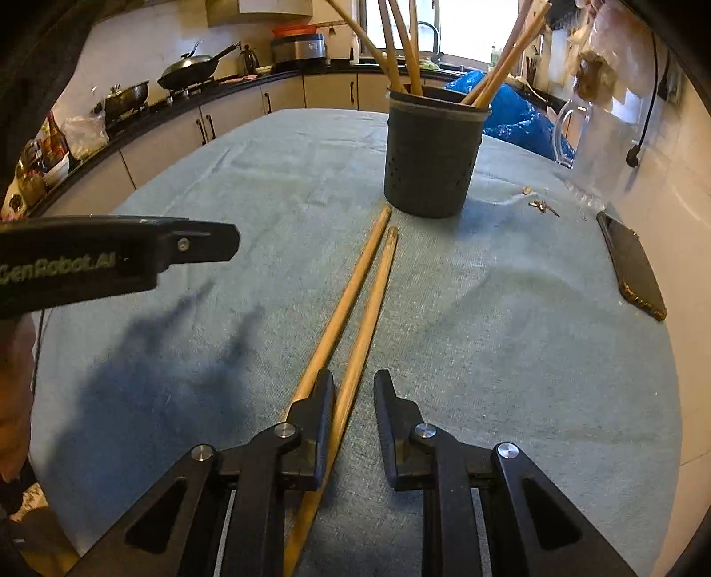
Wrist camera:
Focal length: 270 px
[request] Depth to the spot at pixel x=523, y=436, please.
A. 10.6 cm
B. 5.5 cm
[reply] A
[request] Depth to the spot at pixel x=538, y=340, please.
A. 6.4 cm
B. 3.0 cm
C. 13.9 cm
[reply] C
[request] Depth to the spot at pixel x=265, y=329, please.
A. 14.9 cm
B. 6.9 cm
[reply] A
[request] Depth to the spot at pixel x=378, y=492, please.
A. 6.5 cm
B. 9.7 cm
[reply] B
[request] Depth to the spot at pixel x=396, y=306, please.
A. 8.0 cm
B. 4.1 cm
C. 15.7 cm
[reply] C
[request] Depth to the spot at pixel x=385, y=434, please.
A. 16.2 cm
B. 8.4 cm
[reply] B
